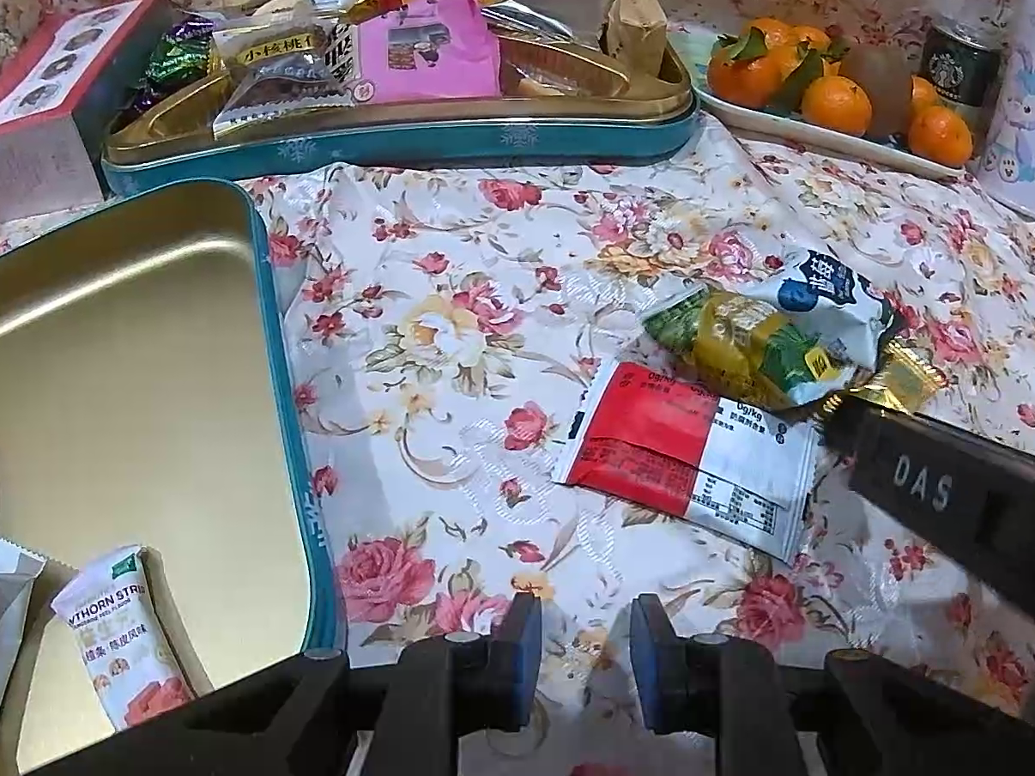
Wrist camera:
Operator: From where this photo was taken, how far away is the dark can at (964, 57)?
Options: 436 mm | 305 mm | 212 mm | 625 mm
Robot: 305 mm
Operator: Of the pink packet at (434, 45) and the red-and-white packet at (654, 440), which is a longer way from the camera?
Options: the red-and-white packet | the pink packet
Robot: the pink packet
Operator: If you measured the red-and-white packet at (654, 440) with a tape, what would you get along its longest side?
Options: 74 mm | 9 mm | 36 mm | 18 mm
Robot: 74 mm
